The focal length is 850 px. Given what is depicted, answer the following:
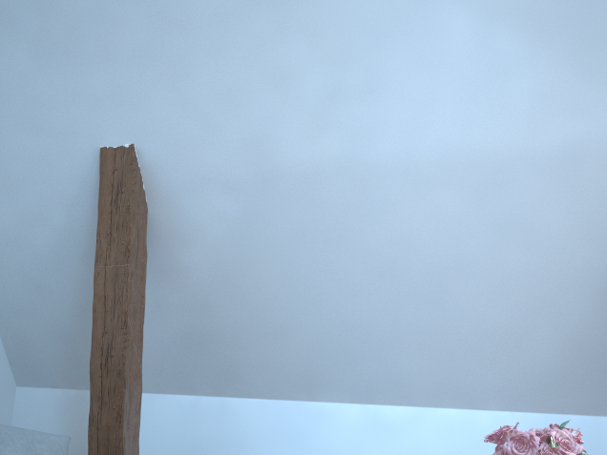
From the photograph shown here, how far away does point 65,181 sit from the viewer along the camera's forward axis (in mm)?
3532

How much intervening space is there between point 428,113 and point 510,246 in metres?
0.60

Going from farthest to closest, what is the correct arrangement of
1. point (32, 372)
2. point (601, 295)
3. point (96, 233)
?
1. point (32, 372)
2. point (96, 233)
3. point (601, 295)

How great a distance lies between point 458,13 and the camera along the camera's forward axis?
2.85m

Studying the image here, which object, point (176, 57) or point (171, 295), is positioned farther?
point (171, 295)

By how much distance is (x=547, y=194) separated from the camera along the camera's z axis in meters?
3.04

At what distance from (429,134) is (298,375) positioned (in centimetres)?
125

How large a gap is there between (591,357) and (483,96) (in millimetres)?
1136

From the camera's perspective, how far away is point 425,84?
2.98 meters

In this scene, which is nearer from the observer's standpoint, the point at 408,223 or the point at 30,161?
the point at 408,223

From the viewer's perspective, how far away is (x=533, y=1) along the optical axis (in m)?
2.78

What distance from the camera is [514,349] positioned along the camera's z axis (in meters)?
3.35

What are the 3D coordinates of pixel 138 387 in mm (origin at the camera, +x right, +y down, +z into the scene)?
(-658, 642, 3379)

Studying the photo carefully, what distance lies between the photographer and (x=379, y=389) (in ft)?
11.8

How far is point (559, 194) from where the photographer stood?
119 inches

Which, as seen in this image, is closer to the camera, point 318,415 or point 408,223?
point 408,223

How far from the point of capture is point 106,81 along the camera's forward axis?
3286mm

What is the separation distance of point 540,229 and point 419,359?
0.77 m

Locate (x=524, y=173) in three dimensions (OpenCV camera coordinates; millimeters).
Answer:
(793, -195, 3029)

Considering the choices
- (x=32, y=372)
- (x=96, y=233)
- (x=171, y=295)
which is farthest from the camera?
(x=32, y=372)

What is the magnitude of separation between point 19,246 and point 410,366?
1776 mm

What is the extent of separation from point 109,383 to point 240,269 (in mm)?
692

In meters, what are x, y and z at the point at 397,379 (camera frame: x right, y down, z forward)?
(0.40, 0.64, 3.55)
